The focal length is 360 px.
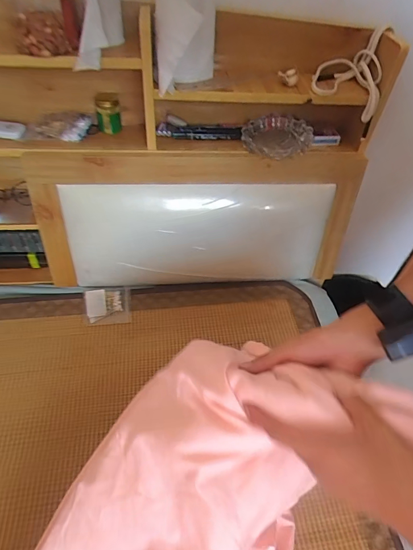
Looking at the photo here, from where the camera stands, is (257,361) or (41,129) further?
(41,129)

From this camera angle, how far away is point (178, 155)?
26.41 inches

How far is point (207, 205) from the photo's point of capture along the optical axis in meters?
0.718

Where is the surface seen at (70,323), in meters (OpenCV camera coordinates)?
(-0.287, 0.101, 0.764)

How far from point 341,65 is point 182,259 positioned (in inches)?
18.63

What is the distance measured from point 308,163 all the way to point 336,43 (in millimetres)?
215

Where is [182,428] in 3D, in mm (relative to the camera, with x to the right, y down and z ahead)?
(-26, 162, 384)

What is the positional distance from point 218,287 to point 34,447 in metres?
0.471

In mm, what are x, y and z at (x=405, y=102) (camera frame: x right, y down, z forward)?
(444, -386, 810)

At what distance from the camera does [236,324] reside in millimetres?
788

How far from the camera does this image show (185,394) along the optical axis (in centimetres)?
40.5

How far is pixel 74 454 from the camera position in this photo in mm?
613

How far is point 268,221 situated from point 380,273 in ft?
1.984

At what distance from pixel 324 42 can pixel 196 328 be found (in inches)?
23.55

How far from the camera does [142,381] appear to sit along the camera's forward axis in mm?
707

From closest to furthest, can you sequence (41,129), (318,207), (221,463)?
1. (221,463)
2. (41,129)
3. (318,207)

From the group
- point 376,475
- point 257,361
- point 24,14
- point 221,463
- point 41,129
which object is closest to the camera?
point 376,475

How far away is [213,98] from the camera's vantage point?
2.020ft

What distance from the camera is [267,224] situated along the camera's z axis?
30.14 inches

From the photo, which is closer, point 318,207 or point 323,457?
point 323,457

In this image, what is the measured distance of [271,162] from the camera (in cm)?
68.8

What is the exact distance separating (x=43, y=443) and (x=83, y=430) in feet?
0.219
